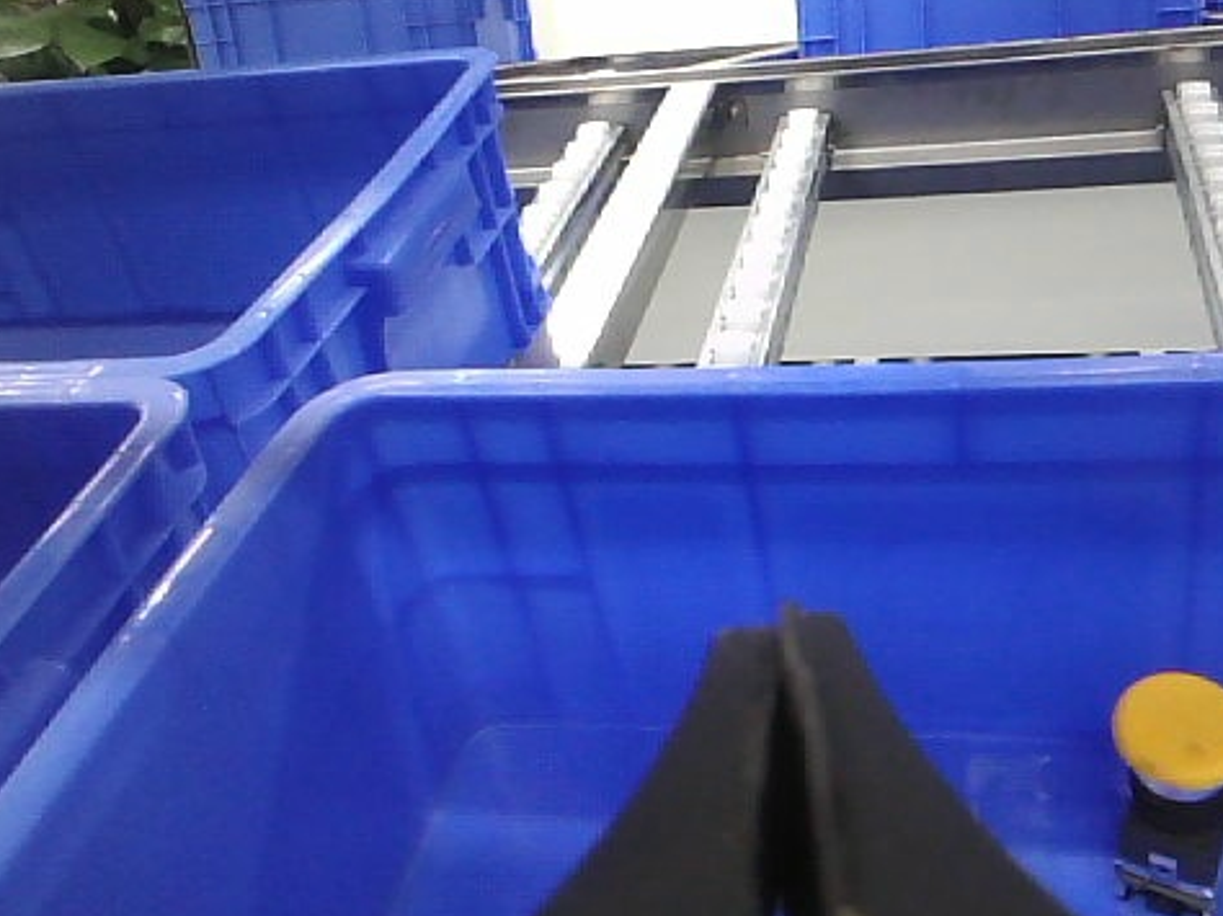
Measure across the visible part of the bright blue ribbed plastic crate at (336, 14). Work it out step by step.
Physical size ≈ 48.3 cm
Opposite edges: (190, 19), (528, 10)
Apparent size = √((528 − 190)² + (19 − 10)²) = 338 px
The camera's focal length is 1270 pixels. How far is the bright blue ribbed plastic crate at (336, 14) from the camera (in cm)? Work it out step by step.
Depth = focal length × physical size ÷ apparent size = 1270 × 48.3 ÷ 338 = 181.5 cm
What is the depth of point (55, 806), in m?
0.293
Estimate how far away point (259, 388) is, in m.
0.479
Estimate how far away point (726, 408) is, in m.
0.400
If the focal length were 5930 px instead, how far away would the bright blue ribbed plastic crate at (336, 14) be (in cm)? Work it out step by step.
Depth = focal length × physical size ÷ apparent size = 5930 × 48.3 ÷ 338 = 847.4 cm
